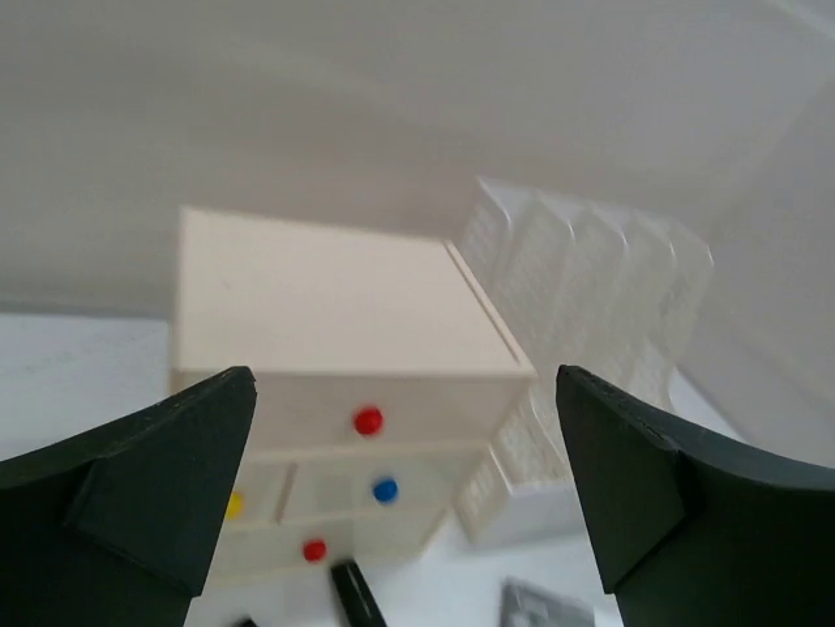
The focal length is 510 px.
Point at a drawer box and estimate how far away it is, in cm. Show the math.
Location: (415, 480)
Opposite edges: (291, 490), (469, 474)
Apparent span = √((469 − 291)² + (490 − 474)²) = 179 px
Physical span ≈ 14.0 cm
Depth = focal length × physical span ÷ apparent span = 510 × 14.0 ÷ 179 = 39.9 cm
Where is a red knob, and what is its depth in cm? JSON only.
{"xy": [369, 418], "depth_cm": 31.6}
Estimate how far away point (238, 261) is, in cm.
33.6
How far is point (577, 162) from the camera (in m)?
0.692
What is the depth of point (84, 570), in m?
0.077
